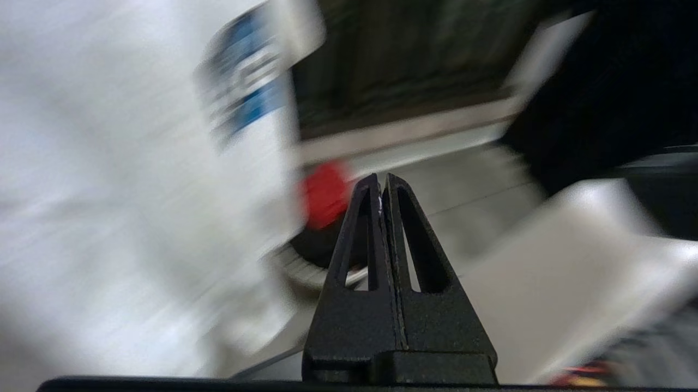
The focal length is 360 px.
Question: Quick one: depth of the surface at (461, 140), in m?
Answer: 1.61 meters

Question: From where the camera is, is the surface at (513, 195) the more distant one compared to the surface at (305, 171)?
Answer: Yes

Question: The surface at (419, 129) is how far from the camera, in m?
Answer: 1.40 meters

Question: How far is it from the surface at (419, 129) over to the surface at (457, 200), in m?
Answer: 0.39 meters

Question: Depth to the surface at (455, 120), please. Measure in m.
Answer: 1.43 meters

Question: Measure the straight-line distance from the surface at (461, 140) to the surface at (413, 160). Measure in m.
Answer: 0.24 meters

